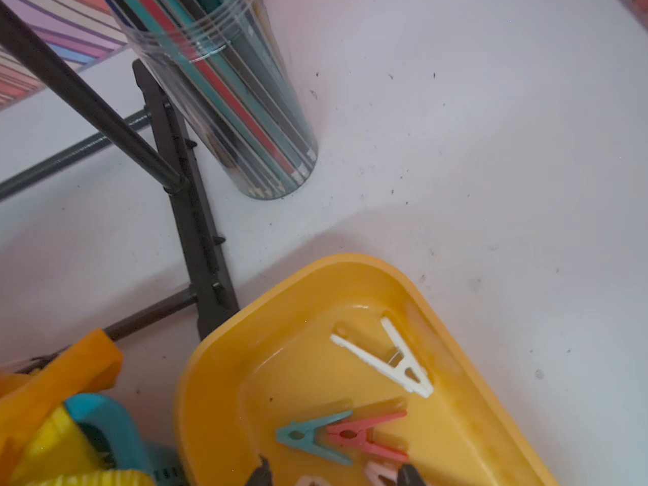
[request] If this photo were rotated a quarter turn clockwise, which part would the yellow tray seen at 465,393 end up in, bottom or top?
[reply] bottom
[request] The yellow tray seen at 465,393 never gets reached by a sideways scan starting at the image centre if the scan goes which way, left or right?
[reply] left
